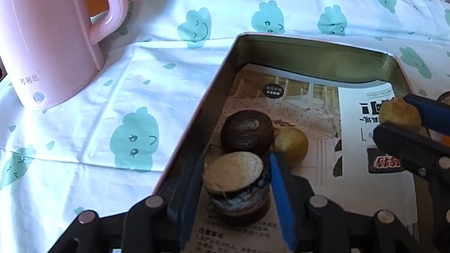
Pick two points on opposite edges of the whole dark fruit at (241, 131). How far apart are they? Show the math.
Real size ≈ 3.5 cm
Edges: (221, 129), (274, 135)
Apparent size = √((274 - 221)² + (135 - 129)²) = 53 px
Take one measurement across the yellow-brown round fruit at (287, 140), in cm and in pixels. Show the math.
Real size ≈ 2.6 cm
Edges: (275, 129), (304, 157)
Apparent size = √((304 - 275)² + (157 - 129)²) = 40 px
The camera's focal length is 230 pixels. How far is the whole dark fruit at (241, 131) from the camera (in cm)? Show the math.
Distance = focal length · real size / apparent size = 230 · 3.5 / 53 = 15.2 cm
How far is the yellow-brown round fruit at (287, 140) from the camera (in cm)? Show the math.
Distance = focal length · real size / apparent size = 230 · 2.6 / 40 = 14.9 cm
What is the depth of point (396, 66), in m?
0.162
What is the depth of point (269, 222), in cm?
12.2
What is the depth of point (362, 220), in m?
0.068
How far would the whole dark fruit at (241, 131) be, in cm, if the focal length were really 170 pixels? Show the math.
Distance = focal length · real size / apparent size = 170 · 3.5 / 53 = 11.2 cm
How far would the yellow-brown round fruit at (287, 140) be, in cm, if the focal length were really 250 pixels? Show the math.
Distance = focal length · real size / apparent size = 250 · 2.6 / 40 = 16.2 cm
